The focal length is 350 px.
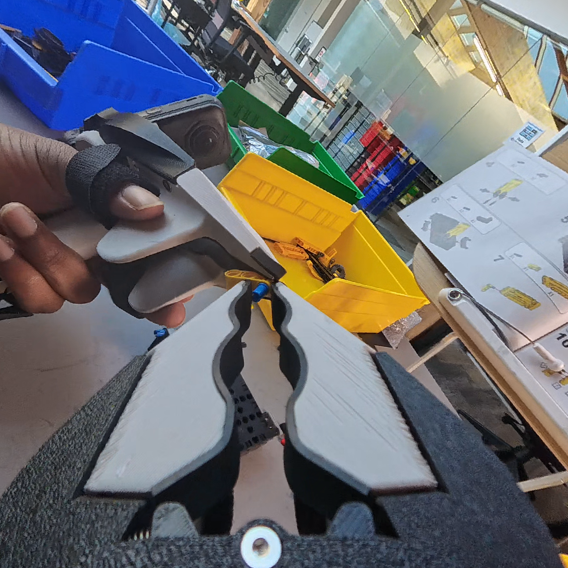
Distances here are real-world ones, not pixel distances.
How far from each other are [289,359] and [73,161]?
5.35 inches

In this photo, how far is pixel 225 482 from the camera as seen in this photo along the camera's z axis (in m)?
0.07

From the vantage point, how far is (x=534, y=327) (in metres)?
0.30

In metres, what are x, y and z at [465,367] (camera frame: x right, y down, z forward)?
(1.685, 0.807, 3.336)

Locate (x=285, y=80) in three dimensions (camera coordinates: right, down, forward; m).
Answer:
(0.001, -2.689, 5.099)

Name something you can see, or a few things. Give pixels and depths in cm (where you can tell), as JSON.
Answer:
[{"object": "yellow beam", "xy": [241, 275]}, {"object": "blue bin", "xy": [26, 14], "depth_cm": 48.1}, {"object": "green bin", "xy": [267, 119], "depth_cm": 78.7}, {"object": "yellow bin", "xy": [367, 292], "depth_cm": 40.4}]

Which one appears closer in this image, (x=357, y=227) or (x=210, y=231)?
(x=210, y=231)

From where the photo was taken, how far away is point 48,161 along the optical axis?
0.17m

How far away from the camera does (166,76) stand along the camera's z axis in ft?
1.51

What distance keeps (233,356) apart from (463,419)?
2.70m

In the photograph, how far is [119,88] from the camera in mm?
416

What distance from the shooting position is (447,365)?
3032mm

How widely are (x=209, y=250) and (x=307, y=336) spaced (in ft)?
0.33

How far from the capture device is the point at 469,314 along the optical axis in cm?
31.4

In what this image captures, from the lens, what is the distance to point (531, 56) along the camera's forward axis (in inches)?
161.28

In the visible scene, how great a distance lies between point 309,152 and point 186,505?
91.4 centimetres
